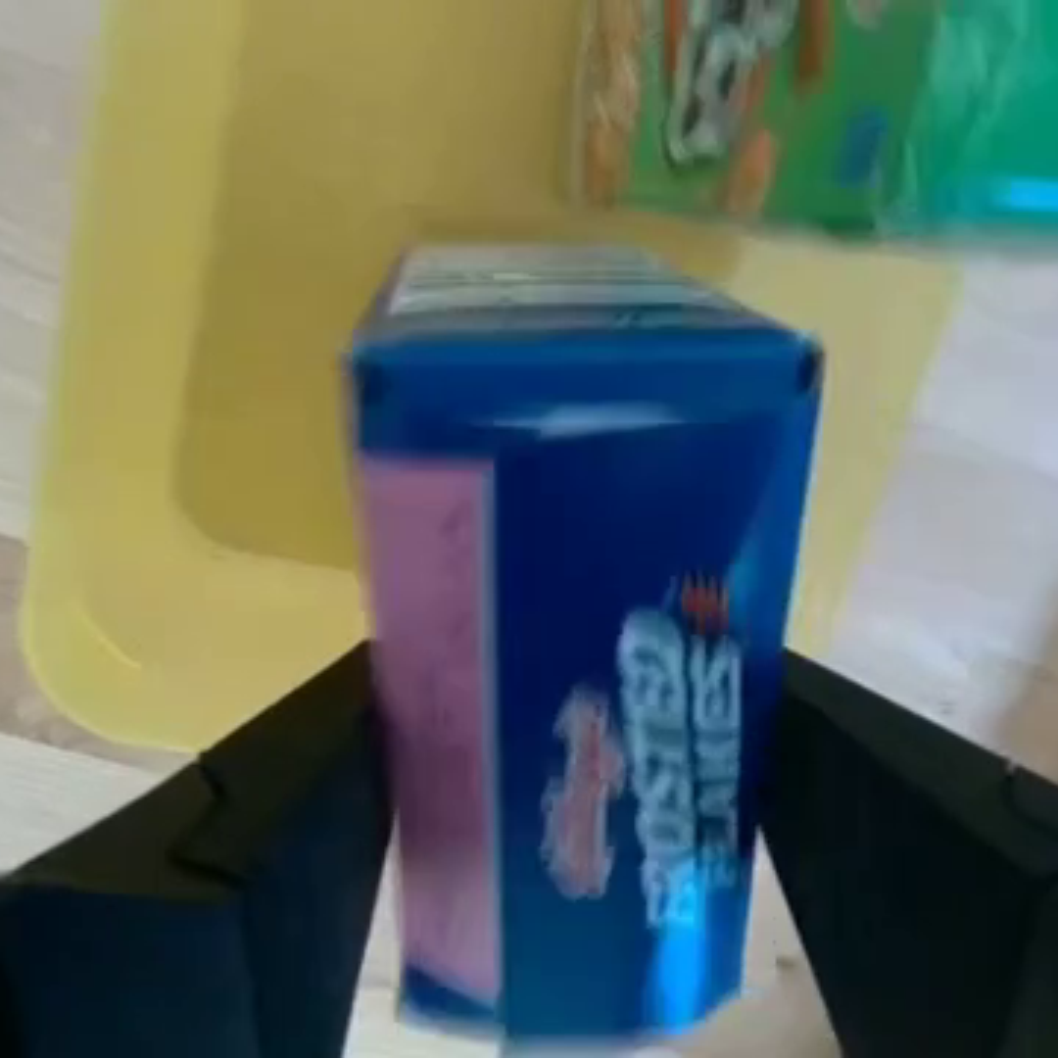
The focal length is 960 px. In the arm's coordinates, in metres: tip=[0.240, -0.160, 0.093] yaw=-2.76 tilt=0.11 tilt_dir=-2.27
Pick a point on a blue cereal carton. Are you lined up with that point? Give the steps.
Blue cereal carton: at (589, 407)
Where the gripper would land: (583, 686)
Gap right in the picture: about -0.006 m
Gap up in the picture: about 0.037 m
Picture right, in the arm's axes = (cos(yaw), sin(yaw)) = (cos(-2.76), sin(-2.76)) = (-0.928, -0.372)
Picture up, in the arm's axes = (-sin(yaw), cos(yaw)) = (0.372, -0.928)
Move = gap right * picture right + gap up * picture up = -0.006 * (-0.928, -0.372) + 0.037 * (0.372, -0.928) = (0.019, -0.032) m
Target = tip + move = (0.240, -0.160) + (0.019, -0.032) = (0.259, -0.192) m
Length of the move = sqrt(0.019^2 + (-0.032)^2) = 0.037 m
Lined up (within 0.02 m)? 0.037 >= 0.02, so no
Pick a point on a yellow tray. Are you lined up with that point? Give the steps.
Yellow tray: at (327, 133)
Where the gripper would land: (583, 686)
Gap right in the picture: about -0.033 m
Gap up in the picture: about 0.067 m
Picture right, in the arm's axes = (cos(yaw), sin(yaw)) = (cos(-2.76), sin(-2.76)) = (-0.928, -0.372)
Picture up, in the arm's axes = (-sin(yaw), cos(yaw)) = (0.372, -0.928)
Move = gap right * picture right + gap up * picture up = -0.033 * (-0.928, -0.372) + 0.067 * (0.372, -0.928) = (0.056, -0.050) m
Target = tip + move = (0.240, -0.160) + (0.056, -0.050) = (0.296, -0.210) m
Length of the move = sqrt(0.056^2 + (-0.050)^2) = 0.075 m
Lined up (within 0.02 m)? 0.075 >= 0.02, so no
